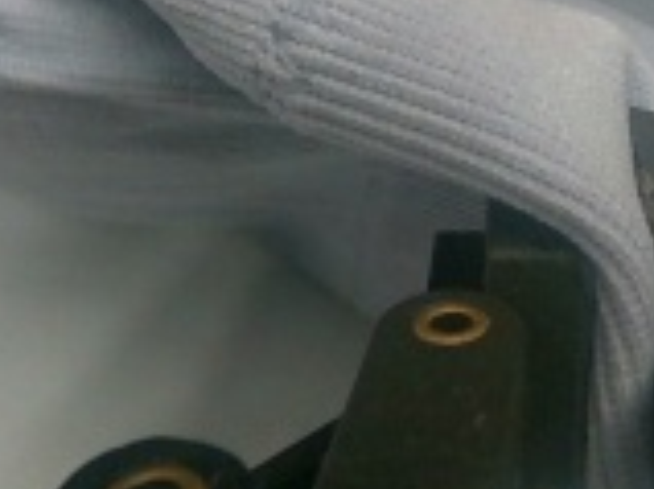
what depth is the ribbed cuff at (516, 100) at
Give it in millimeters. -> Roughly 85 millimeters.
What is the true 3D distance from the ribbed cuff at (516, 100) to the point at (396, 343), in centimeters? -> Roughly 2.8 centimeters.
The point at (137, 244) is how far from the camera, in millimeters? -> Roughly 196 millimeters.
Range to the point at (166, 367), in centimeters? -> Roughly 18.6 centimeters.
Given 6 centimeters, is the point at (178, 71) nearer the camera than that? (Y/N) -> N.
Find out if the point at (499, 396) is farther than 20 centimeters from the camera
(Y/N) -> N.
